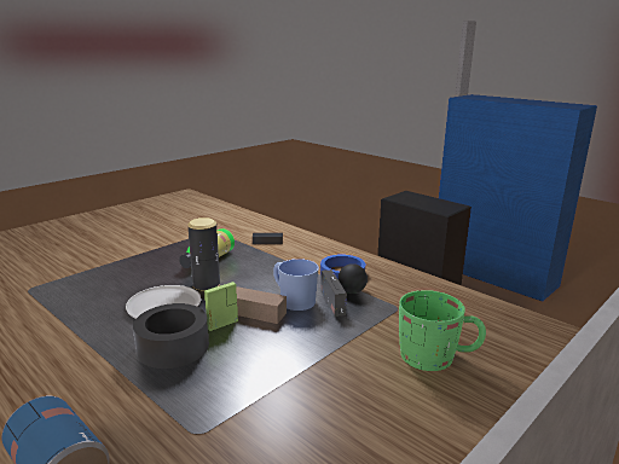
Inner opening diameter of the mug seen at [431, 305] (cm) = 9.1
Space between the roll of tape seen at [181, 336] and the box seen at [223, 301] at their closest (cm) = 1.3
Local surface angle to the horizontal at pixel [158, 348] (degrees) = 90
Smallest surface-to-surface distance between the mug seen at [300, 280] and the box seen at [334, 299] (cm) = 1.7
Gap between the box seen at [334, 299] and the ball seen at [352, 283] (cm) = 0.9
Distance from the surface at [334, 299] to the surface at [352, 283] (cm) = 7.3
